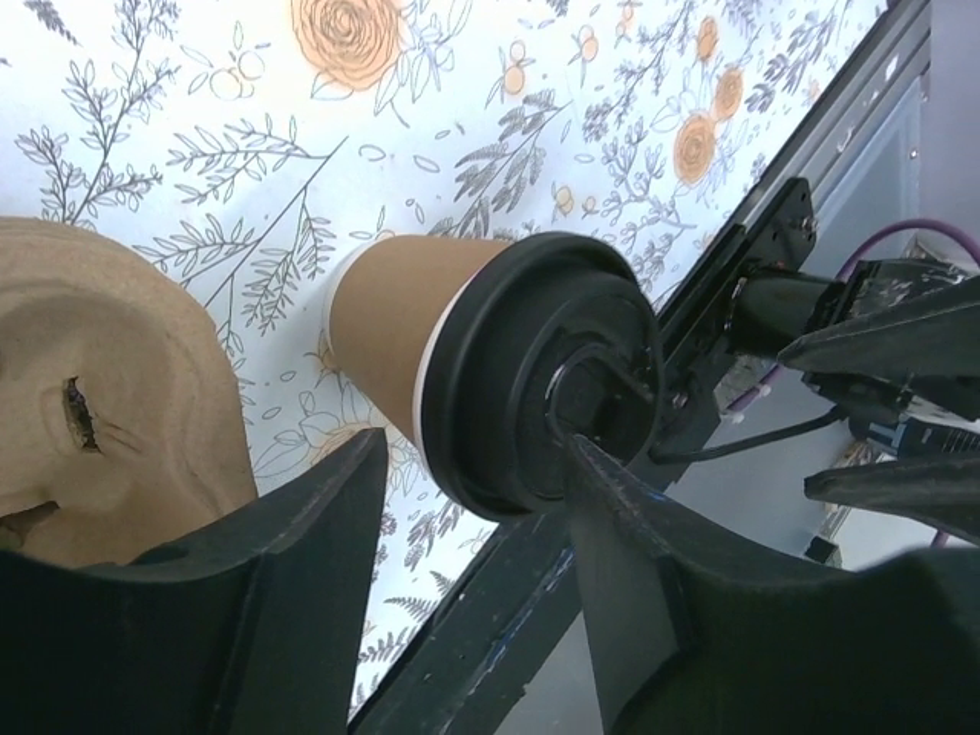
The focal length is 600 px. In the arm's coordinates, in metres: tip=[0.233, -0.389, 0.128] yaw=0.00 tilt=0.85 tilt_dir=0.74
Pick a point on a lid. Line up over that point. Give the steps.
Lid: pixel (535, 374)
Where the gripper would land: (452, 434)
Offset right in the image ~ 0.018 m
Offset up in the image ~ 0.016 m
Image right, in the arm's axes = (cos(yaw), sin(yaw)) = (cos(0.00), sin(0.00)) = (1.000, 0.000)
Image up, in the arm's axes = (-sin(yaw), cos(yaw)) = (0.000, 1.000)
Move = offset right * image right + offset up * image up = 0.018 * (1.000, 0.000) + 0.016 * (0.000, 1.000) = (0.018, 0.016) m
Goal = tip + move = (0.233, -0.389) + (0.018, 0.016) = (0.251, -0.373) m
Distance to move = sqrt(0.018**2 + 0.016**2) = 0.024 m
Lined up before the move (within 0.02 m)? 0.024 >= 0.02, so no
